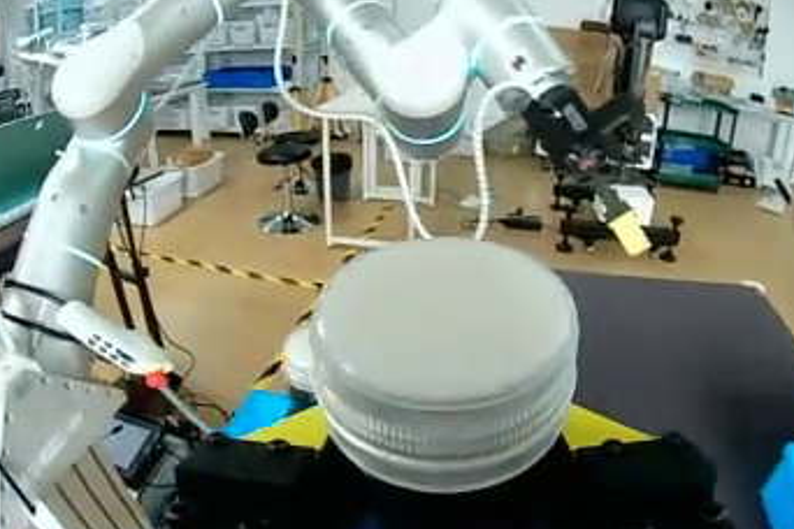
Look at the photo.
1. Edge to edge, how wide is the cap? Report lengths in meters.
0.044 meters
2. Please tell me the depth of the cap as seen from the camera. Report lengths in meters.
0.073 meters
